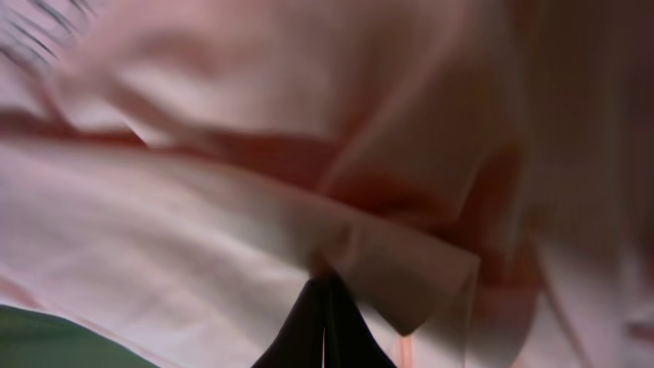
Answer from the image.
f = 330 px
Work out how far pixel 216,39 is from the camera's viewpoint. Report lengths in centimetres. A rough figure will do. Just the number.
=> 9
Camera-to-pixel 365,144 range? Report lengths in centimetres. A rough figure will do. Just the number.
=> 9
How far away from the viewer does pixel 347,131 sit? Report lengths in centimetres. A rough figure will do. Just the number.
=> 9
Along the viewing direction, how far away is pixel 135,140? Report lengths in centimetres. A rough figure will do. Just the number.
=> 10
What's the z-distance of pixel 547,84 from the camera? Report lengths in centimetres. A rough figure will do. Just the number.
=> 8
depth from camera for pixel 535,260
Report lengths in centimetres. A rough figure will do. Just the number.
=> 9
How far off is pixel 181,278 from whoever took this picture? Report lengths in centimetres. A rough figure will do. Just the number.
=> 11
